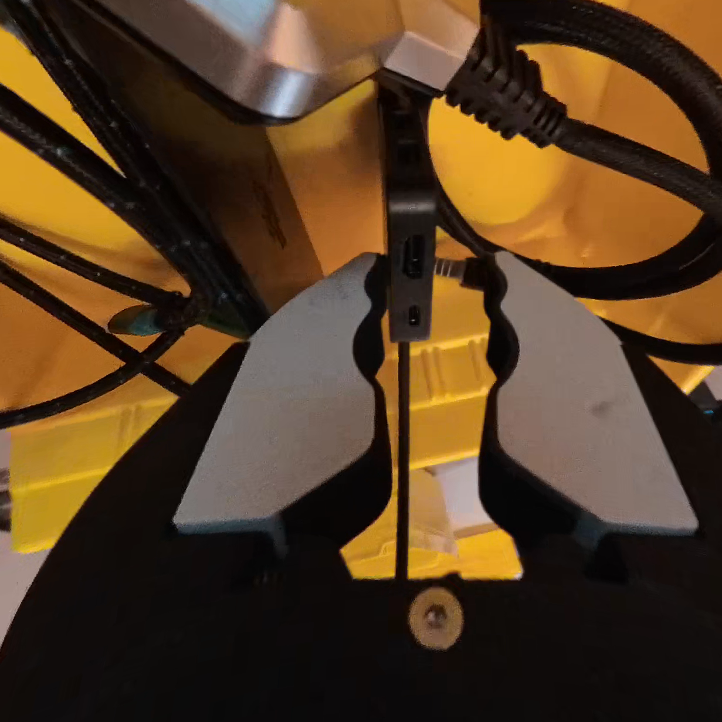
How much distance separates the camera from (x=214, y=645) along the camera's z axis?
0.056m

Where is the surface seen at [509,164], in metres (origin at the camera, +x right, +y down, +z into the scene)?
(0.067, -0.086, 0.186)

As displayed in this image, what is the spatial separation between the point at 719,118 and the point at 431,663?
0.382 ft

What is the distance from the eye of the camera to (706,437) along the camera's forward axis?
0.226 feet

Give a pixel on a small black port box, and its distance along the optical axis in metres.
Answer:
(410, 292), 0.132 metres

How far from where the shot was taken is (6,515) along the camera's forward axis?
321.8 cm

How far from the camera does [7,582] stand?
10.429 feet

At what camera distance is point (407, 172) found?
0.376 ft

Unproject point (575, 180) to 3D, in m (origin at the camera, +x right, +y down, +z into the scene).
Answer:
(0.102, -0.085, 0.195)

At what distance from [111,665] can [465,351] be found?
18.2 cm

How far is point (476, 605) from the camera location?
54 millimetres

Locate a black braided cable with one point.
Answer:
[665, 165]

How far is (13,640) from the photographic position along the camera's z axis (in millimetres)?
64

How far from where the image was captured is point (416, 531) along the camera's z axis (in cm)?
51.1

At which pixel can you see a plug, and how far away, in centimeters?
(450, 267), 19.5 centimeters
